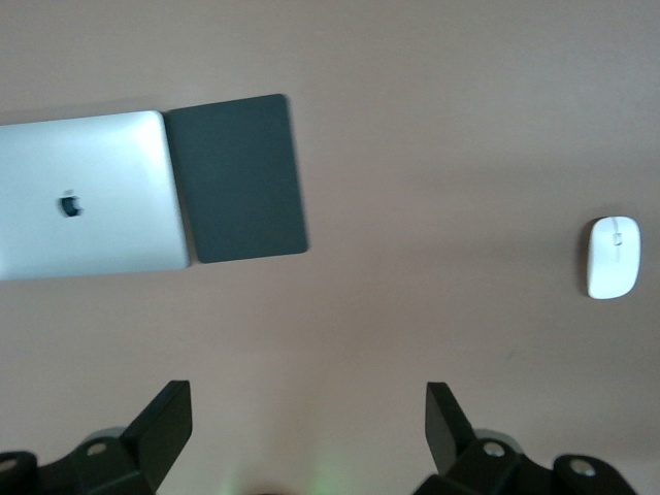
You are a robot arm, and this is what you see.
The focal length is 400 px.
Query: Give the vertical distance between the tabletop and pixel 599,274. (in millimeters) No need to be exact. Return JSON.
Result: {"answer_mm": 21}
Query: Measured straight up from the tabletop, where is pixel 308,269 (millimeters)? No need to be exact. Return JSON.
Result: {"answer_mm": 0}
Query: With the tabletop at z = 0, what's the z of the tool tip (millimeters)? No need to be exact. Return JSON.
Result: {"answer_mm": 389}
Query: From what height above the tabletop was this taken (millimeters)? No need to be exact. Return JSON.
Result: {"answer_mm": 530}
